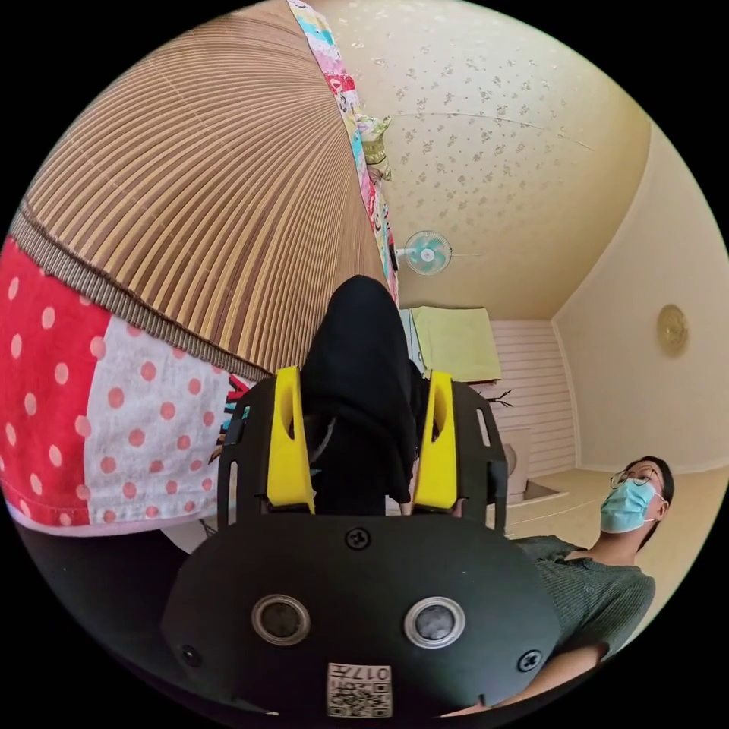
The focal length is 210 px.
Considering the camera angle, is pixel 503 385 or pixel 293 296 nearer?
pixel 293 296

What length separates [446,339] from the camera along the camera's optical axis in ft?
10.747

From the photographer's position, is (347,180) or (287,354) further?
(347,180)

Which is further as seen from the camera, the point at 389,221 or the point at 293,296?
the point at 389,221

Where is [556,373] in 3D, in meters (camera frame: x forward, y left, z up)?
(2.964, -3.368, -0.046)

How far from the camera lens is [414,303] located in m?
3.414

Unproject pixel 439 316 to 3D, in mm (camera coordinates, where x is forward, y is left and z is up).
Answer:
(3358, -1161, 910)

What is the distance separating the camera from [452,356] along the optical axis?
321.2 cm

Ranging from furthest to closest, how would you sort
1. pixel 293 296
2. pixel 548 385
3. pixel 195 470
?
pixel 548 385, pixel 293 296, pixel 195 470

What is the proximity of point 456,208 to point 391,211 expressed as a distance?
27.86 inches

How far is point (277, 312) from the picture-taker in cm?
23.9

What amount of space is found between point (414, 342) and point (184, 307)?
325.3 cm

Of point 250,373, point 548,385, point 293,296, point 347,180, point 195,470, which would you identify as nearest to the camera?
point 195,470

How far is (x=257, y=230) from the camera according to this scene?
0.630ft

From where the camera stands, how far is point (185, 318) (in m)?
0.117

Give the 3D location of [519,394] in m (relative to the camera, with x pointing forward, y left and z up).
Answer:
(3.064, -2.520, -0.387)

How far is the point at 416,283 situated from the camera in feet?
9.743

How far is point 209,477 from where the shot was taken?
0.459 feet

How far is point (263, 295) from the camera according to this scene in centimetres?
21.2

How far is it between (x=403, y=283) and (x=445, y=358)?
130.8 cm

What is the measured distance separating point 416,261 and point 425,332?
1.374m

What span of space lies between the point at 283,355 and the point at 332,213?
43.7cm

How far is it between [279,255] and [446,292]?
3346 millimetres
